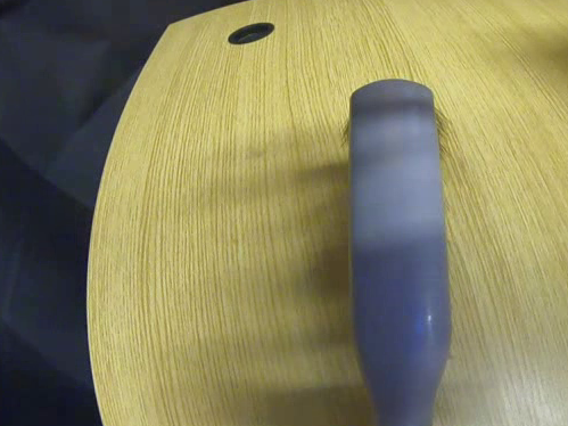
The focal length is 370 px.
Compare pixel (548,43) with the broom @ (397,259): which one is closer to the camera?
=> The broom @ (397,259).
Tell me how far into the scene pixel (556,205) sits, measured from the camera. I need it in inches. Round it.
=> 7 inches.
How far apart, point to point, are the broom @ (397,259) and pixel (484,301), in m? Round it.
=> 0.11 metres.
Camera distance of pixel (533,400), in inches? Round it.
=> 5 inches.
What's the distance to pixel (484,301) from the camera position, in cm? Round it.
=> 17 centimetres.
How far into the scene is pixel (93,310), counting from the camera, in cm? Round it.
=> 27 centimetres.
